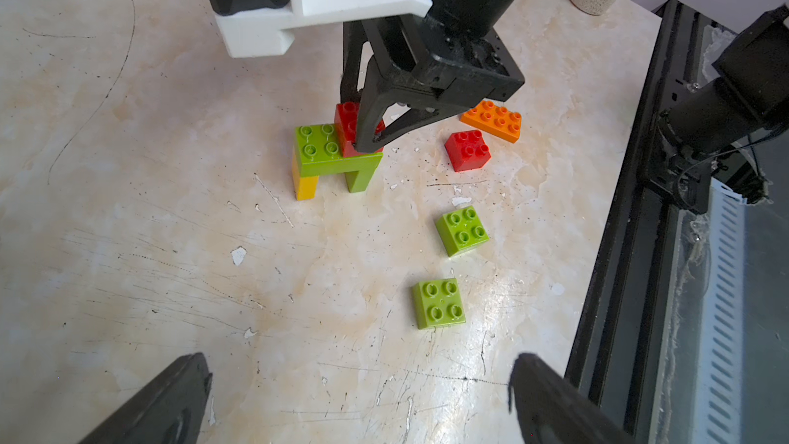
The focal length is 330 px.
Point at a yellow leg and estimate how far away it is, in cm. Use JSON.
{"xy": [305, 184], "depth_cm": 26.5}
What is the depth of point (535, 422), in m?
0.083
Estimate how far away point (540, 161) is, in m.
0.352
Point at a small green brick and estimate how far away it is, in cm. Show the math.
Location: (439, 307)
Opposite edges: (415, 306), (461, 299)
Size in pixels = √((461 - 415)² + (306 - 299)²) = 47 px
Physical size ≈ 3.6 cm
Distance = focal length × physical size / size in pixels = 330 × 3.6 / 47 = 25.3 cm
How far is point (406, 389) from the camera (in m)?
0.238
